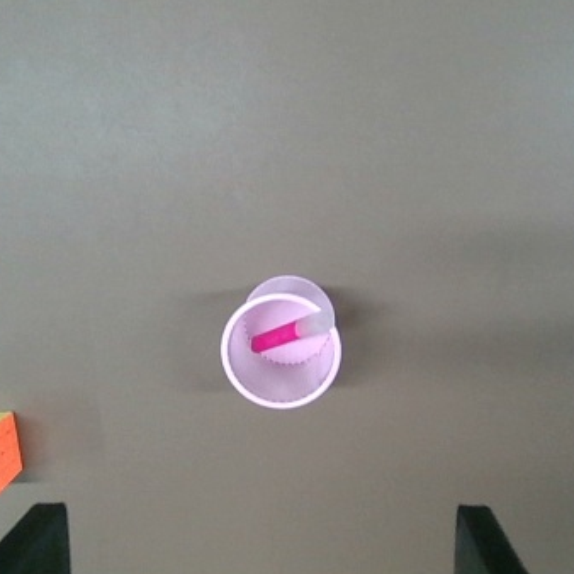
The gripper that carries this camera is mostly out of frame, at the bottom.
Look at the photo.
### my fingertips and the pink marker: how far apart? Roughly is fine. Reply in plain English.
15 in in a straight line.

